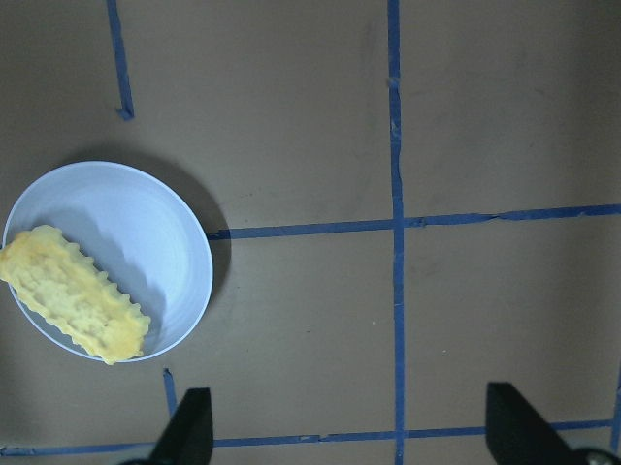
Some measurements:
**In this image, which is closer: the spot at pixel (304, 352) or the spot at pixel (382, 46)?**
The spot at pixel (382, 46) is nearer the lens.

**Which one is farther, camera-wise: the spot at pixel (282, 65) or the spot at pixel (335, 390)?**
The spot at pixel (335, 390) is further.

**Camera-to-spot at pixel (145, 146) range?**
The depth is 41.6 cm.

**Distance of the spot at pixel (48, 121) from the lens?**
About 41.1 cm from the camera.

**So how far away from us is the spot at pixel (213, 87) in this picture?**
Its depth is about 40.1 cm.

